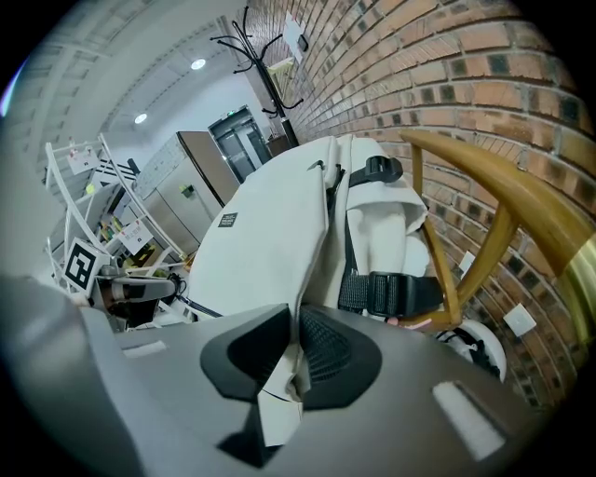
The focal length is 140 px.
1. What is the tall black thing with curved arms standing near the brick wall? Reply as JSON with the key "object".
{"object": "coat rack"}
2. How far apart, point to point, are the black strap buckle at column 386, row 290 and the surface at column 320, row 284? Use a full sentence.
The distance separating the black strap buckle at column 386, row 290 and the surface at column 320, row 284 is roughly 5.7 centimetres.
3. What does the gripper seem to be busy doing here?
It seems to be gripping part of a pale backpack that is resting on a wooden chair.
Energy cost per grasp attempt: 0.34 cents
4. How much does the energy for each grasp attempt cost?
The energy for each grasp attempt costs 0.34 cents.
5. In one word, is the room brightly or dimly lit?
Brightly
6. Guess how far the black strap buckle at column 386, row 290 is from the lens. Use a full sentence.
Along the camera's viewing axis, the black strap buckle at column 386, row 290 is 8.2 centimetres out.
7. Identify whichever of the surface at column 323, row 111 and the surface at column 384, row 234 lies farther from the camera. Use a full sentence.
For the surface at column 323, row 111 versus the surface at column 384, row 234, the deeper object is the surface at column 323, row 111.
